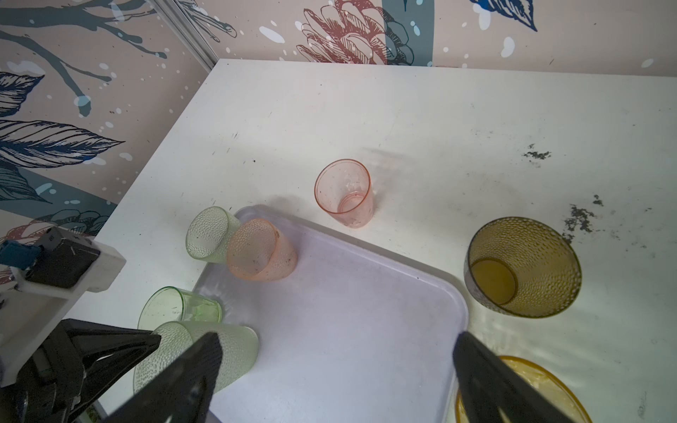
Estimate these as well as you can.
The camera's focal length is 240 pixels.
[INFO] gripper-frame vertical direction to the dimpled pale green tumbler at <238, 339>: Down
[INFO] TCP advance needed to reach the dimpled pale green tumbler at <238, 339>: 13.4 cm
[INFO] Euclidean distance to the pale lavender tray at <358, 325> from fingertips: 22.7 cm
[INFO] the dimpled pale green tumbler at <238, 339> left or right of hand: Left
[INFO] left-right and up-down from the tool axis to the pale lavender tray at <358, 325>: Right 2.8 cm, down 17.2 cm
